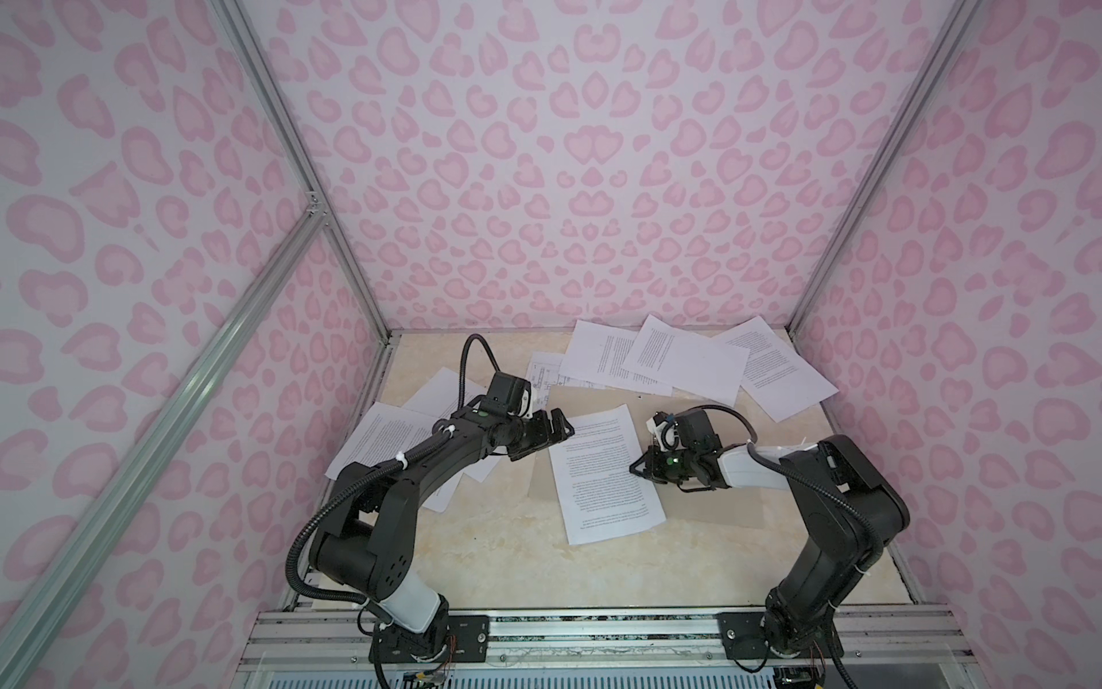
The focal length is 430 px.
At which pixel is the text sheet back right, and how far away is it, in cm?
(777, 374), 112.5 cm
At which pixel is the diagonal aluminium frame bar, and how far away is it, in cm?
(289, 246), 84.2 cm
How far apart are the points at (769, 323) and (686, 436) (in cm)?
61.4
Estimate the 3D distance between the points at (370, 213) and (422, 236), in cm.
12.0
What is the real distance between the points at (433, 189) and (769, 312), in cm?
95.4
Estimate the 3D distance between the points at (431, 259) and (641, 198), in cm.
53.7
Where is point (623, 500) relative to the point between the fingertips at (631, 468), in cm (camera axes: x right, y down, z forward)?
-2.4, 5.6, -4.4
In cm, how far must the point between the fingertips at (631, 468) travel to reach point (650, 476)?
11.0
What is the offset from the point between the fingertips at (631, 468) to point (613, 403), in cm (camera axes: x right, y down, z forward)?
-2.7, -13.5, 10.7
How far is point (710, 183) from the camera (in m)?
0.950
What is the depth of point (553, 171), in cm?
93.5
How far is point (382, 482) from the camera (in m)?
0.491
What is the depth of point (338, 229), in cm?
99.7
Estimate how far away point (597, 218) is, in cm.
101.0
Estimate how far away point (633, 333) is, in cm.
123.1
